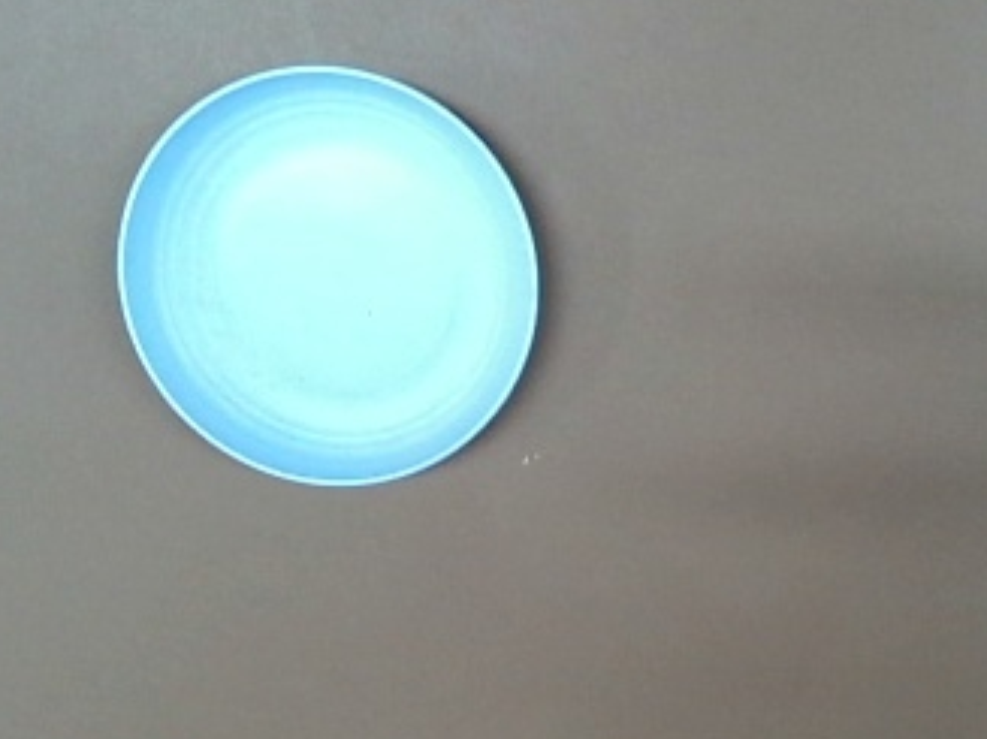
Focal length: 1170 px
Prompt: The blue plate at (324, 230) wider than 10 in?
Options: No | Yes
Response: No

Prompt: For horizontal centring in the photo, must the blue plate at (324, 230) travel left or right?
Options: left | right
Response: right

